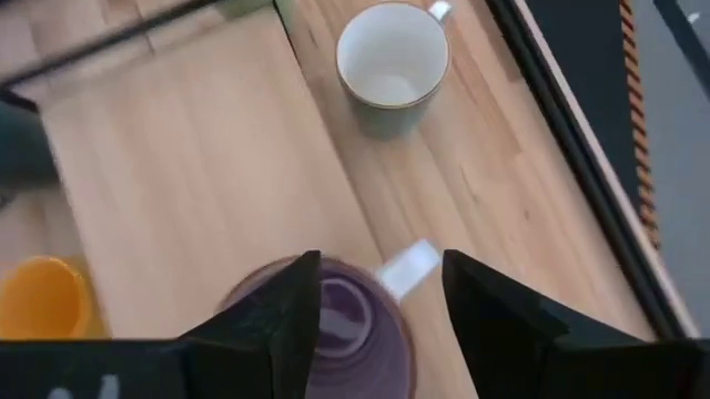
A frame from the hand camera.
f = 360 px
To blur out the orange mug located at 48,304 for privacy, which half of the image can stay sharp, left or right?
right
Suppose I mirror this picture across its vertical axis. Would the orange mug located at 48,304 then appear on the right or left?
right
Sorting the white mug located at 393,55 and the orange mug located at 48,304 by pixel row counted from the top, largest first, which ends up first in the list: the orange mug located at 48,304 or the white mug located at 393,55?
the orange mug
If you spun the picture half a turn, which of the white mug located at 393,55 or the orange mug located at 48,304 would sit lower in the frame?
the white mug
